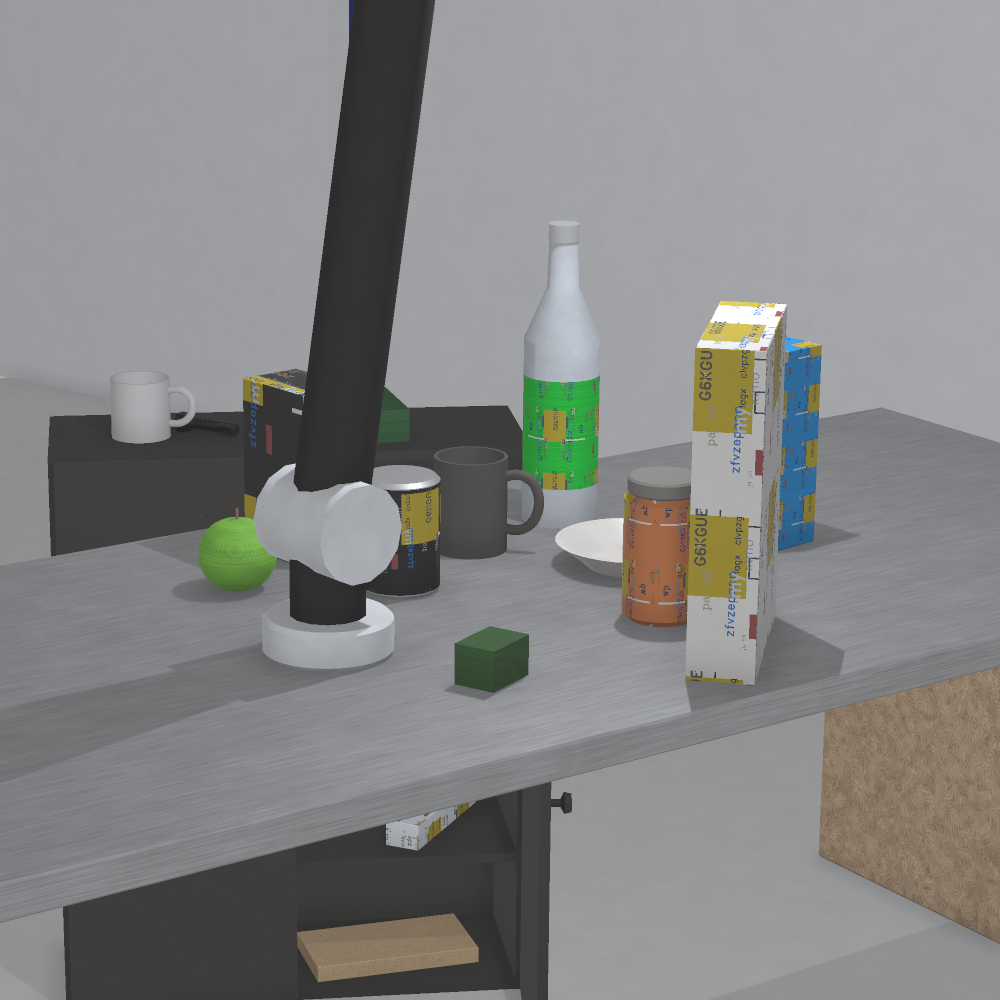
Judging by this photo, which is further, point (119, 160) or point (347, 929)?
point (119, 160)

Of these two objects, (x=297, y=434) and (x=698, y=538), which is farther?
(x=297, y=434)

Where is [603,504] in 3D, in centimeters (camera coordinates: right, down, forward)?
(10.6, 0.5, 293.2)

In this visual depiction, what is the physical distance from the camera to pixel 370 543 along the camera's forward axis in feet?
7.939

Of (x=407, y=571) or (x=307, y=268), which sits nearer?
(x=407, y=571)

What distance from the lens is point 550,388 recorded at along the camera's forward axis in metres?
2.808

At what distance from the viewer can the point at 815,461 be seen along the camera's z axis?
278.8cm

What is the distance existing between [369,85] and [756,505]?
47.1 cm

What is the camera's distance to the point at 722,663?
7.882 feet

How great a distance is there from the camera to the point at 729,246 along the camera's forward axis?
602.8cm

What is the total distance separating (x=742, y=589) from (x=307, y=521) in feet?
1.209

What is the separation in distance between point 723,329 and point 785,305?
0.117 metres

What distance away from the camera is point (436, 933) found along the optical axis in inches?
160.85

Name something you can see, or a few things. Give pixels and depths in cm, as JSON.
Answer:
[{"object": "box", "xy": [735, 491], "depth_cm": 236.0}, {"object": "can", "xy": [416, 536], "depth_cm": 260.2}]

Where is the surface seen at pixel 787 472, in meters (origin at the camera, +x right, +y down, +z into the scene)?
(0.278, -0.027, 2.763)

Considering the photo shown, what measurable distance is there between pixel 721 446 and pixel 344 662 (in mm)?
370

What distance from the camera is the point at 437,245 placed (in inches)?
256.21

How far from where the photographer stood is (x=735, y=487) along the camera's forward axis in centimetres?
235.9
